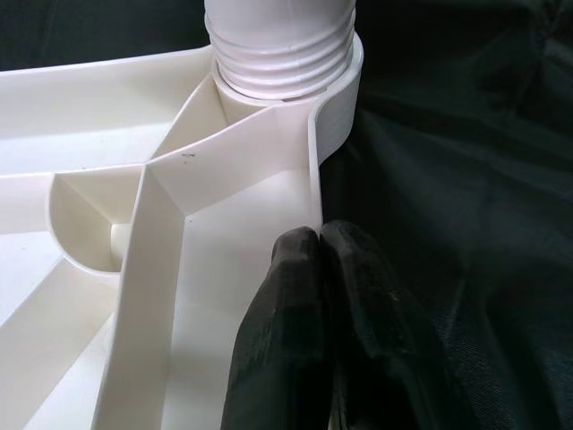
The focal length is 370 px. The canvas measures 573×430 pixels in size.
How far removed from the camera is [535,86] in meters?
0.17

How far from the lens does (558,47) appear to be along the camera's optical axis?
0.18m

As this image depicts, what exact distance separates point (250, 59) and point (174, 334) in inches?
4.00

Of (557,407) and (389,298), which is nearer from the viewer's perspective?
(389,298)

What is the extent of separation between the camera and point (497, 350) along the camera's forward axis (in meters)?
0.11

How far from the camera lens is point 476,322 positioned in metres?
0.12

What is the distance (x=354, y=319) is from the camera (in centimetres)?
6.1

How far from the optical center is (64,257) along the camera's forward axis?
134 millimetres

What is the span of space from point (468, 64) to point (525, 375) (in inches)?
5.72

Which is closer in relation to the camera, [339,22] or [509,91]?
[339,22]

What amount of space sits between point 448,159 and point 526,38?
0.10m

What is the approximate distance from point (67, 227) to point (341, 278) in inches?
4.77

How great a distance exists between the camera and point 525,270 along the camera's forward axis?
0.12 meters

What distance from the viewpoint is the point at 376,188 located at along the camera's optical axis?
0.15 meters

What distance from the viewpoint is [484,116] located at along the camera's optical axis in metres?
0.16

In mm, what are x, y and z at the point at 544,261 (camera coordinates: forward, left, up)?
(125, -88, -16)

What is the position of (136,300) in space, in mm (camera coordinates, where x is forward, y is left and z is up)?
(116, 49, -28)

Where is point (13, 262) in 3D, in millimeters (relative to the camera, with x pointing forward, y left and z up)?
(160, 121, -21)

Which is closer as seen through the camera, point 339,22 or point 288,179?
point 339,22

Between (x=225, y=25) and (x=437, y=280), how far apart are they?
0.368ft

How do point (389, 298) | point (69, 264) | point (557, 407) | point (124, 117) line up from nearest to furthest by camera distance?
point (389, 298) → point (557, 407) → point (69, 264) → point (124, 117)

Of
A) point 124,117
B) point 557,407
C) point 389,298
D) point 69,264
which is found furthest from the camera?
point 124,117

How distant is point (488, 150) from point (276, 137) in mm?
89
